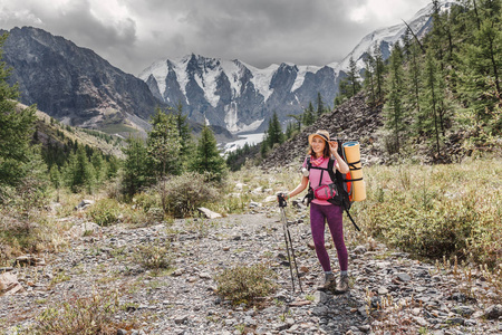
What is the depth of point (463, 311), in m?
3.27
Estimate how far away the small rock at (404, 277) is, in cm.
428.1
